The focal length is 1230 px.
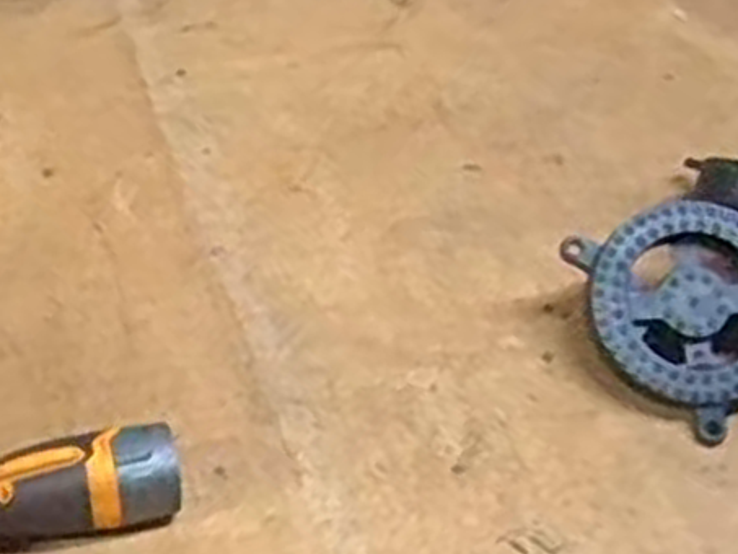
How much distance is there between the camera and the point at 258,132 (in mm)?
973

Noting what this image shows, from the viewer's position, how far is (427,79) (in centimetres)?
104.2

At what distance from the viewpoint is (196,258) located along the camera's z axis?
87.7 cm

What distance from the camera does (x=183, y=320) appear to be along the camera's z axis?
83.0 cm

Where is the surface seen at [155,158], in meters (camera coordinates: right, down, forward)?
(-0.165, -0.091, 0.944)

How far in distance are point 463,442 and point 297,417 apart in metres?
0.106

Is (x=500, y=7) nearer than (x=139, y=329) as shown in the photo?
No

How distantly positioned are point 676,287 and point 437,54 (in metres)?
0.350

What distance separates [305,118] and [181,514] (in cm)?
38.3

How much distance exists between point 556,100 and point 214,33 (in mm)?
296

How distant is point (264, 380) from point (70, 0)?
0.453 m

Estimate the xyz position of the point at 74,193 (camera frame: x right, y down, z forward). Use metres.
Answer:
(-0.219, -0.062, 0.906)

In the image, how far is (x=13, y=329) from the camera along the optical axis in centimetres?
80.3

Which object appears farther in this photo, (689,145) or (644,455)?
(689,145)

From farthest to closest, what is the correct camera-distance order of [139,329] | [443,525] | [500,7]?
[500,7], [139,329], [443,525]

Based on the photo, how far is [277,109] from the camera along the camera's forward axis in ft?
3.266

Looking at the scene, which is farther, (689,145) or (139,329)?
(689,145)

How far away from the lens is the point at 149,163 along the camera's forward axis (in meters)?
0.938

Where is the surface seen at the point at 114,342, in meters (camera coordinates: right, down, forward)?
(-0.169, 0.044, 0.808)

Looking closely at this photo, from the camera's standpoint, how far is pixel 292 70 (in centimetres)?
103.2

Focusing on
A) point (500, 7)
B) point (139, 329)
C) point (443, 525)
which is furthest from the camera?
point (500, 7)

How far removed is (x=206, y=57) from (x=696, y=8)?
18.00 inches

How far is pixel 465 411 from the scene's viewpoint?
795 mm
